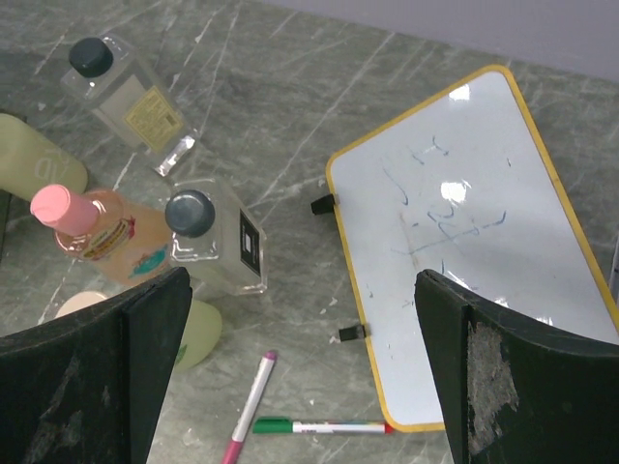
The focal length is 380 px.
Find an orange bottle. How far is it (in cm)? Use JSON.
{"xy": [117, 234], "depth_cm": 30.6}
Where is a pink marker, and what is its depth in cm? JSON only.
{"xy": [265, 367], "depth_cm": 40.6}
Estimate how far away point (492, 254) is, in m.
0.324
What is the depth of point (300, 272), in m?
0.443
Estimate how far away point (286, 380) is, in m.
0.408
